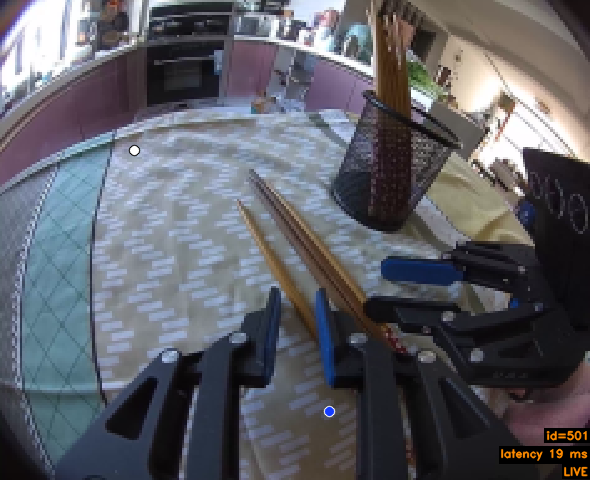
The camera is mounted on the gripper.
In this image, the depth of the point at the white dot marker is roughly 179 mm.
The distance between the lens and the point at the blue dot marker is 91 mm.
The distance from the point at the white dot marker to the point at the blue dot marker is 274 mm.
